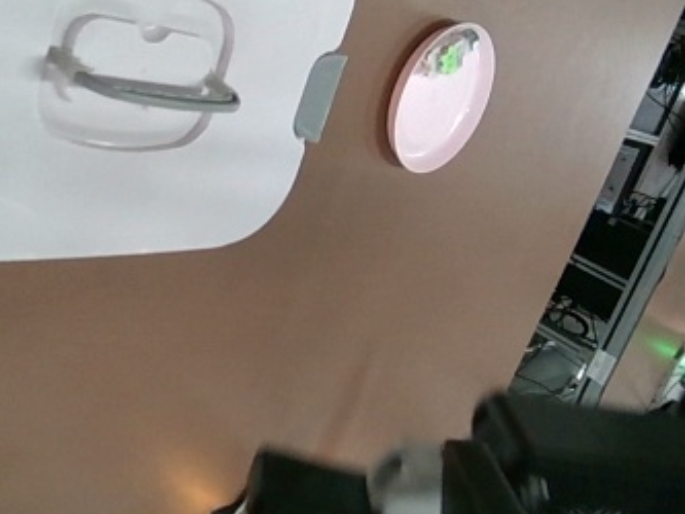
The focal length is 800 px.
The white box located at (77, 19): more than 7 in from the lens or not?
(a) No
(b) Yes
(b)
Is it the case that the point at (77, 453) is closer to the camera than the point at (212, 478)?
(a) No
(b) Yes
(b)
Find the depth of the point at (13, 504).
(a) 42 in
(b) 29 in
(b)
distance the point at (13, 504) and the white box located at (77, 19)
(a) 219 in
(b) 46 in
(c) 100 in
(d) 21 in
(d)
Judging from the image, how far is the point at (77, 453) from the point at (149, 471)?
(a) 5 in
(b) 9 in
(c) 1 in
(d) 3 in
(a)
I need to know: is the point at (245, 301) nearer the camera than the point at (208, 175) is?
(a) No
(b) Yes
(a)
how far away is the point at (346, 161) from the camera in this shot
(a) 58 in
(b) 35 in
(b)
